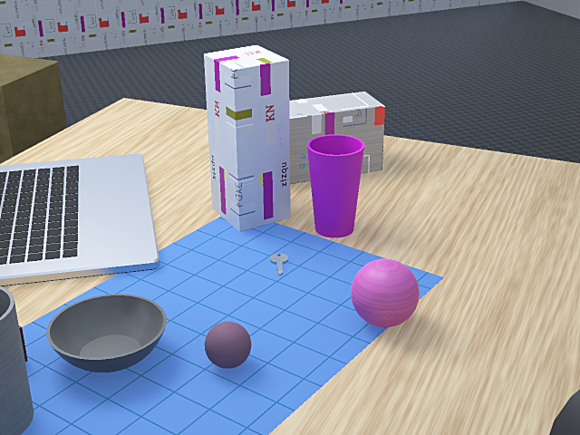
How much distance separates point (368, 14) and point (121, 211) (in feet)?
12.032

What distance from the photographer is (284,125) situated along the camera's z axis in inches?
39.99

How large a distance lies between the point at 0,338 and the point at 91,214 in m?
0.400

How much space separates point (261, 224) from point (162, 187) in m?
0.180

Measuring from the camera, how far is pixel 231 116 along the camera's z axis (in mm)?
985

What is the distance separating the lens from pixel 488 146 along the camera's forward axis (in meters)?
2.930

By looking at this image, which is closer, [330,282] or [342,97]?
[330,282]

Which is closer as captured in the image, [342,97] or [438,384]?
[438,384]

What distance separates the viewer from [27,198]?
3.627 feet

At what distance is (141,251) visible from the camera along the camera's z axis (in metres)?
0.976

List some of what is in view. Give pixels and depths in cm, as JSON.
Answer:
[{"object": "ball", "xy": [227, 344], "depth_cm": 77.4}, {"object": "key", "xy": [279, 261], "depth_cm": 97.1}]

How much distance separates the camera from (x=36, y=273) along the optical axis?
93.5cm

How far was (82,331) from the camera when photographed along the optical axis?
2.736 feet

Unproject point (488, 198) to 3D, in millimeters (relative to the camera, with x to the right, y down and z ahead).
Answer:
(256, -25, 1122)

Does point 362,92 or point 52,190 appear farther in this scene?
point 362,92

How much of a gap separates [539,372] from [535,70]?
122.78 inches

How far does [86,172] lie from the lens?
117.7 cm

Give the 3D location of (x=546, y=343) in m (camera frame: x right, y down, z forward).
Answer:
(0.244, 0.120, 0.830)
